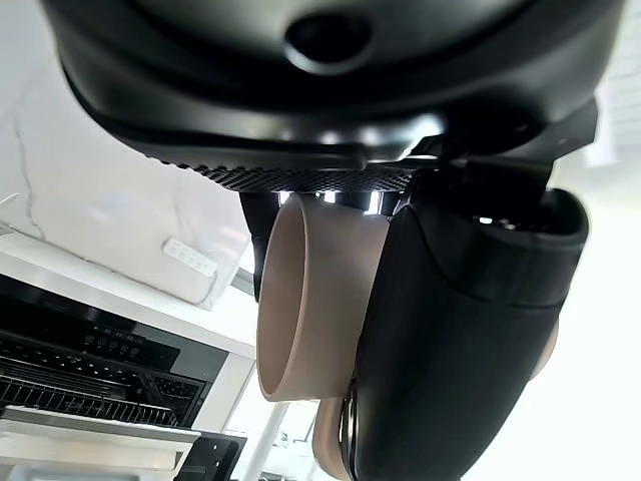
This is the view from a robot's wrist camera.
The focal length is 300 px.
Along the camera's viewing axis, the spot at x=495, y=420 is 3.0 in out.
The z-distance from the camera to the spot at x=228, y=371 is 35.3 in.
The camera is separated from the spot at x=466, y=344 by 2.6 in.
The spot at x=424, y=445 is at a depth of 3.2 in.
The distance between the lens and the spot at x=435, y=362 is 2.8 in.
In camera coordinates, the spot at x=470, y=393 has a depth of 2.8 in.
